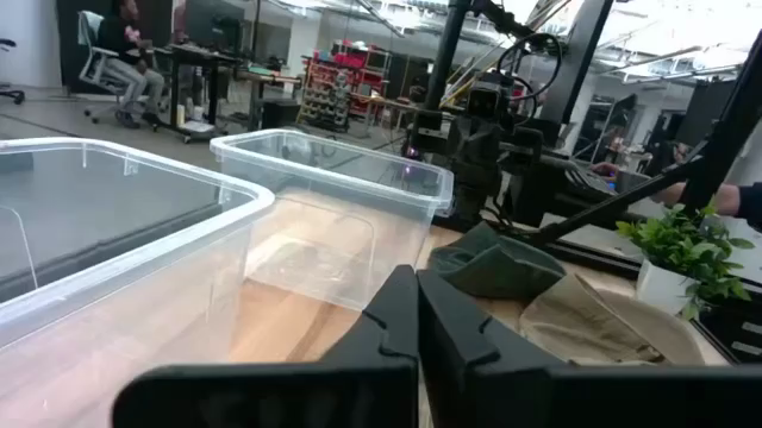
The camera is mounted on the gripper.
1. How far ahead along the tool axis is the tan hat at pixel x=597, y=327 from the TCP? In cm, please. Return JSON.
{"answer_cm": 21.5}
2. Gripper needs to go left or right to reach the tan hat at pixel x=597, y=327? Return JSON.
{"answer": "right"}
